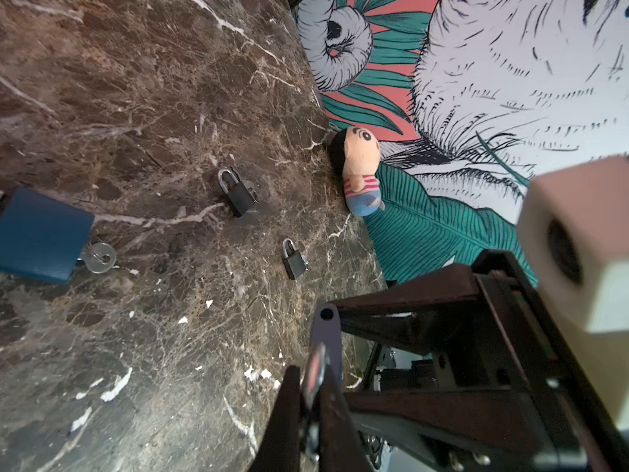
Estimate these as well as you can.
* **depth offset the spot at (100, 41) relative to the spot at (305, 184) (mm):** -236
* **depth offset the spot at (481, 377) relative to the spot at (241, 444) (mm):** -111
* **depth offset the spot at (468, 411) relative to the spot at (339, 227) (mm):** -422
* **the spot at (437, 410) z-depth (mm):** 104
